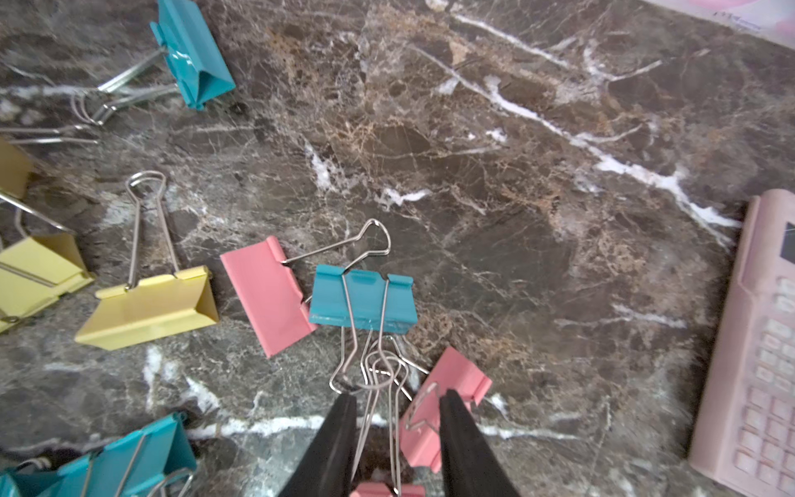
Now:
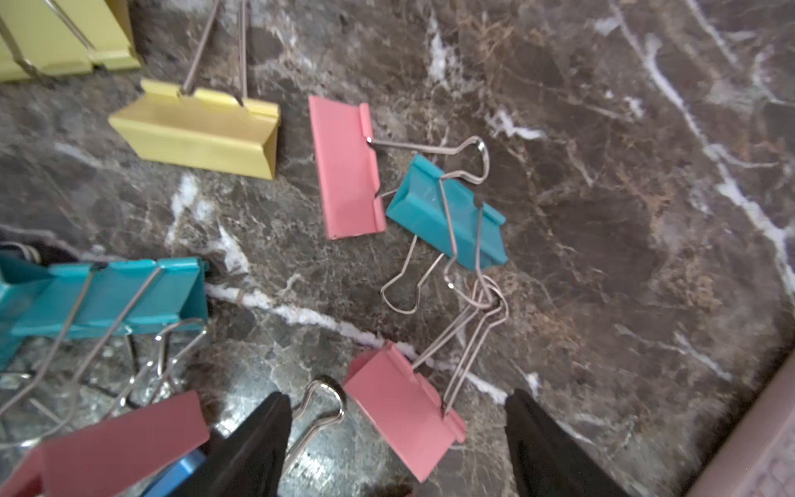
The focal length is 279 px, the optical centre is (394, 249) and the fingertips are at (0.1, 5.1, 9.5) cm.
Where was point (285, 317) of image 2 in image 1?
[260, 432]
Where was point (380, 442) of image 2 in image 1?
out of view
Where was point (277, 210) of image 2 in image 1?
[229, 345]
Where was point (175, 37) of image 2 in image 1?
[115, 246]
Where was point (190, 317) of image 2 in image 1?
[174, 471]
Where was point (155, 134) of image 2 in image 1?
[113, 334]
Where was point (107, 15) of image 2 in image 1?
[58, 259]
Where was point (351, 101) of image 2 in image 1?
[263, 234]
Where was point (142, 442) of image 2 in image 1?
out of view
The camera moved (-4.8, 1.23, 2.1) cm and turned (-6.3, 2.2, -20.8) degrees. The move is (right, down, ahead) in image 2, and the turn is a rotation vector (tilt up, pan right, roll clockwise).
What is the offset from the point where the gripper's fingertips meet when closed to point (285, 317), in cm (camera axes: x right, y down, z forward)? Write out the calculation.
Same point in image 1: (260, 432)
Lens distortion: small
With the camera's turn undone = (260, 432) rotated by (6.3, -2.2, 20.8) degrees = (205, 337)
Disparity in x = 205 - 285 = -80 px
Pixels from centre = 205 - 394 = -189 px
Depth = (focal length × move right - pixels from centre × move ahead) / disparity = (279 × (-4.8) - (-189) × 2.1) / (-80) = (-1339.2 - (-396.9)) / (-80) = -942.3 / (-80) = 11.8 cm
Right of the camera ≈ -4.6 cm
Down from the camera ≈ 2.7 cm
From the fingertips = (right, down, depth) - fingertips = (-4.6, 2.7, 11.8) - (0.1, 5.1, 9.5) = (-4.7, -2.4, 2.3) cm
Between the fingers? no
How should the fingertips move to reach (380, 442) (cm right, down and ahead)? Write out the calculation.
Same point in image 1: out of view, so can't triangulate
Depth ≈ 12.9 cm
Right of the camera ≈ -0.6 cm
Down from the camera ≈ 8.3 cm
From the fingertips = (right, down, depth) - fingertips = (-0.6, 8.3, 12.9) - (0.1, 5.1, 9.5) = (-0.7, 3.2, 3.4) cm
Between the fingers? no
